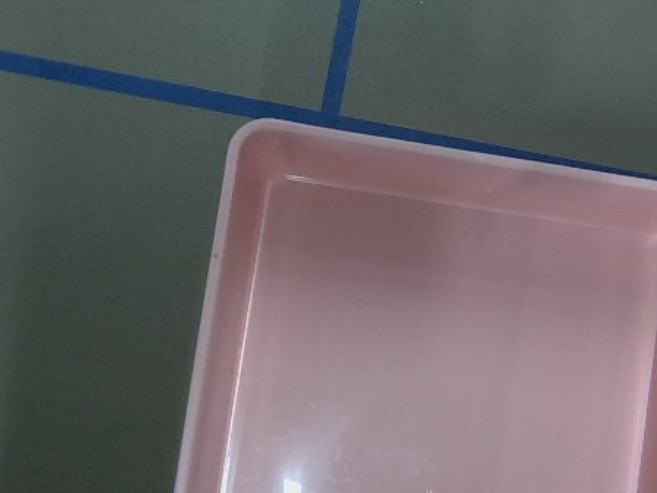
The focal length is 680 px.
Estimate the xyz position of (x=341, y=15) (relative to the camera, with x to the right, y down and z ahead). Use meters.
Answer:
(0.007, -0.124, 0.361)

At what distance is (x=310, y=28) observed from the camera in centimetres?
36.0

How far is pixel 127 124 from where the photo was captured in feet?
1.170

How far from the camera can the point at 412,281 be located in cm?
35.8

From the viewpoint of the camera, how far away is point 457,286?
36.0 cm

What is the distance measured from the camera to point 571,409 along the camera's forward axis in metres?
0.362

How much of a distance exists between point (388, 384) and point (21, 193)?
214mm

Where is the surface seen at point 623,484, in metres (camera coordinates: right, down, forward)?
(0.159, 0.128, 0.363)

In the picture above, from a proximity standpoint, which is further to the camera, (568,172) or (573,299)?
(573,299)

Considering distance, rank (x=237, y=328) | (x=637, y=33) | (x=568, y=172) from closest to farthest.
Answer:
(x=568, y=172) → (x=237, y=328) → (x=637, y=33)

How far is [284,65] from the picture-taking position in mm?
360

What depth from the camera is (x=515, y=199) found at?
0.330 metres

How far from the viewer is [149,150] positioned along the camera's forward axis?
1.171 feet

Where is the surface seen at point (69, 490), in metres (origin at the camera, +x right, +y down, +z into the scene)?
(-0.131, 0.124, 0.355)

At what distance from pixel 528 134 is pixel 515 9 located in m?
0.069

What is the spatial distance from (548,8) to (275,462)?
0.932ft

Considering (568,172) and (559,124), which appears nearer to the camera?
(568,172)

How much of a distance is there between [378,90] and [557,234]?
124mm

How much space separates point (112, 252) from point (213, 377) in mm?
110

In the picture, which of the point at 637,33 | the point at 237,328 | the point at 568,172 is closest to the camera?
the point at 568,172

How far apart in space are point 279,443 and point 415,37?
22.6 cm

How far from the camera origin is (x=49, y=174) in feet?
1.165
